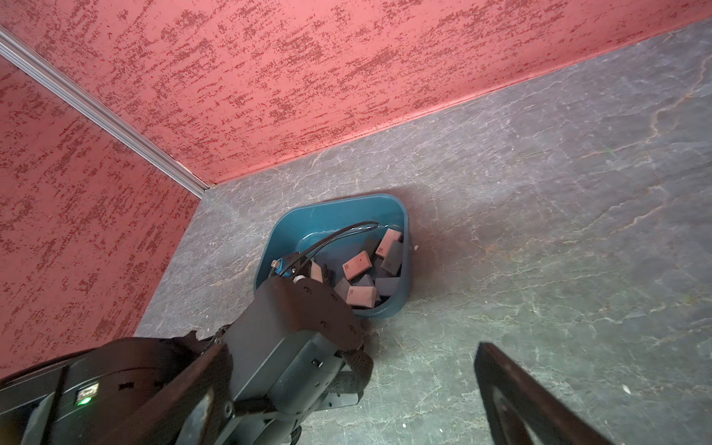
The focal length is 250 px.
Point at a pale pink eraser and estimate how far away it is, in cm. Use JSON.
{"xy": [391, 237], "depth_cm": 38.8}
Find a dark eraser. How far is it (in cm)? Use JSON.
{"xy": [391, 261], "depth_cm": 36.1}
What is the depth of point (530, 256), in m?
0.302
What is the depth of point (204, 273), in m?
0.575
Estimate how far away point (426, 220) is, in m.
0.392
